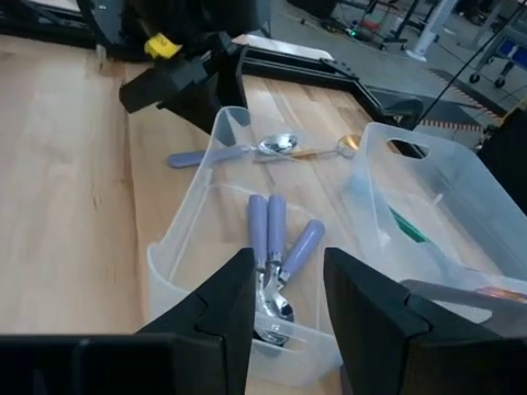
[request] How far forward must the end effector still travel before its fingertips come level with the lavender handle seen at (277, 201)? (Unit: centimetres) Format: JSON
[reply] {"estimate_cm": 22.7}
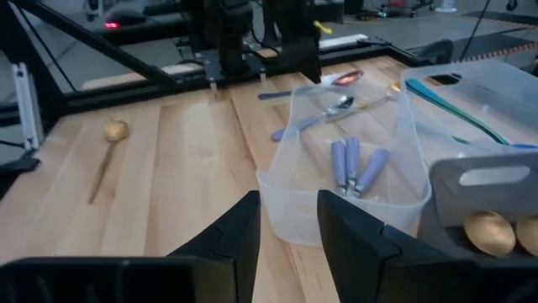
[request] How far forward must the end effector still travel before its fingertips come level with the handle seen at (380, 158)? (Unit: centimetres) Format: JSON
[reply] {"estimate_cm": 22.4}
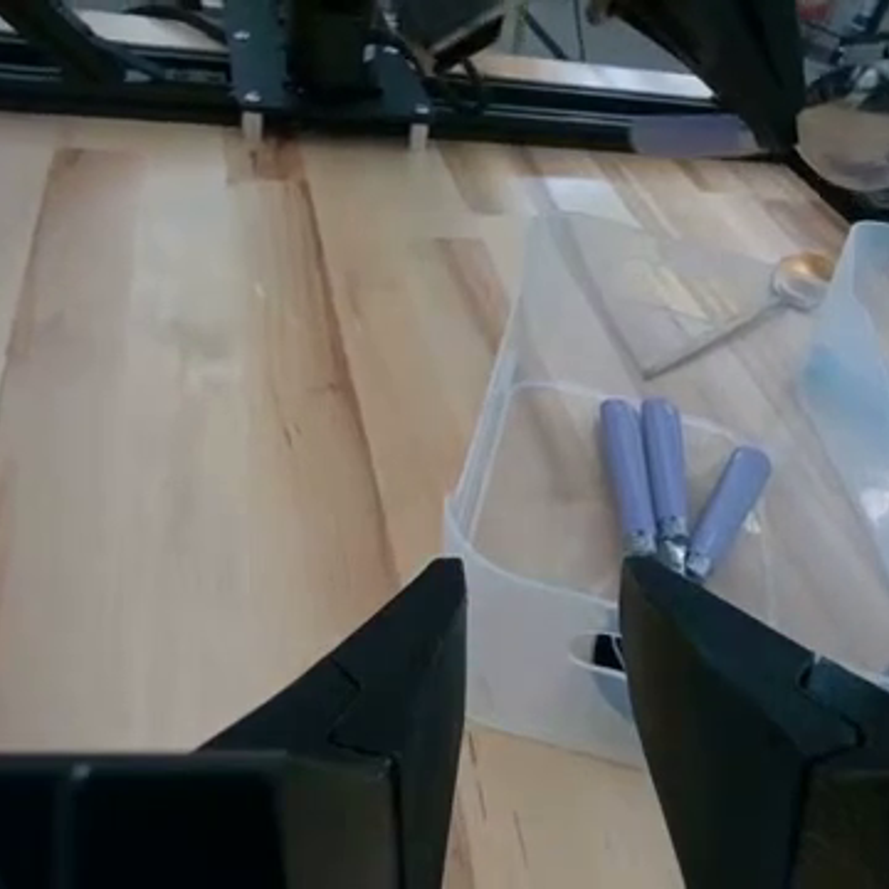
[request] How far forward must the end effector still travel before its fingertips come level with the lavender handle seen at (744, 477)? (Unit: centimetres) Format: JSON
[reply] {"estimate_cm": 21.9}
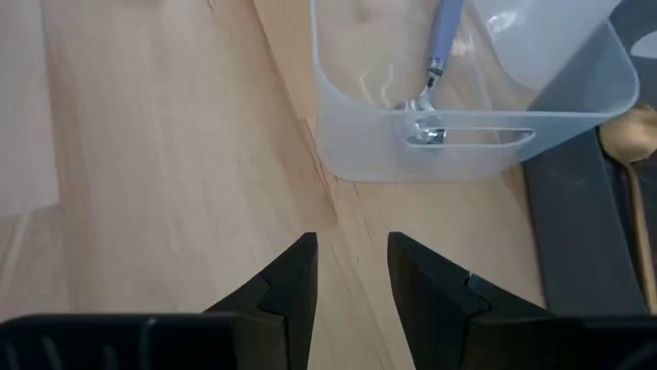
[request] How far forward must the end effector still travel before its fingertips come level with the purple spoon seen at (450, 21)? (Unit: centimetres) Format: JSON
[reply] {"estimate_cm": 18.4}
